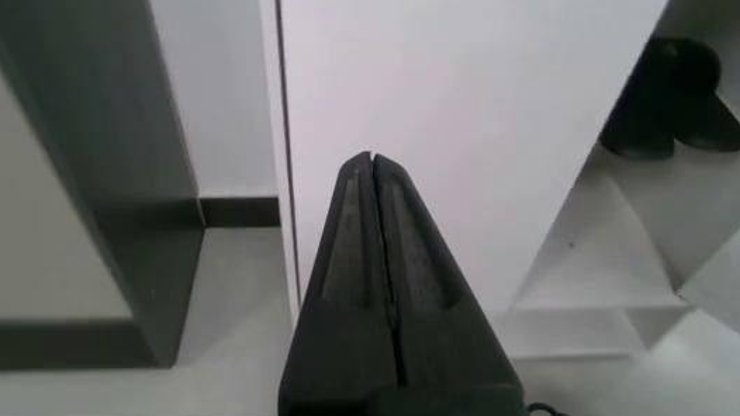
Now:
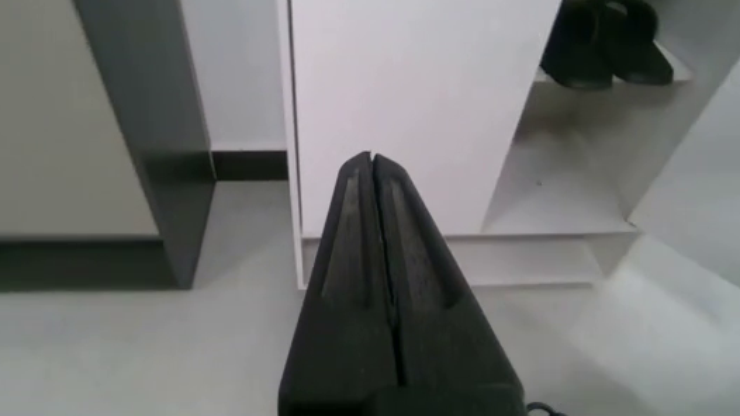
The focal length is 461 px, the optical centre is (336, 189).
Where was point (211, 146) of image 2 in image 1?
[199, 193]
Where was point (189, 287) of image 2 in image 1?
[171, 364]
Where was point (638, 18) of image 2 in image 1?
[695, 63]
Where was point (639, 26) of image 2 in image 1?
[696, 70]
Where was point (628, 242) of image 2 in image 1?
[675, 316]
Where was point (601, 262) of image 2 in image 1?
[642, 332]
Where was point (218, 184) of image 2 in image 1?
[208, 232]
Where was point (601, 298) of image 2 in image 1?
[640, 371]
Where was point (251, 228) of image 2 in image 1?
[243, 287]
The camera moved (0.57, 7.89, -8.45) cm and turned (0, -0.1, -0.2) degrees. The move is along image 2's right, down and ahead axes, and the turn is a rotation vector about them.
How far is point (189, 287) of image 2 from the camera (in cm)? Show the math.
In image 1: (171, 364)
Lens distortion: small
With the camera's turn undone = (171, 364) rotated by (0, 0.1, 0.2) degrees = (171, 363)
Disparity in y = 363 − 287 = 76 px
Pixels from centre = 363 − 189 = 174 px
Depth = (focal length × move down − pixels from centre × move ahead) / disparity = (461 × 7.89 − 174 × (-8.45)) / 76 = (3637.29 − (-1470.3)) / 76 = 5107.59 / 76 = 67.2 cm
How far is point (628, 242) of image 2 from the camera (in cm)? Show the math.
In image 1: (675, 316)
Lens distortion: small
With the camera's turn undone = (675, 316) rotated by (0, 0.1, 0.2) degrees = (676, 317)
Disparity in y = 317 − 242 = 75 px
Pixels from centre = 317 − 189 = 128 px
Depth = (focal length × move down − pixels from centre × move ahead) / disparity = (461 × 7.89 − 128 × (-8.45)) / 75 = (3637.29 − (-1081.6)) / 75 = 4718.89 / 75 = 62.9 cm
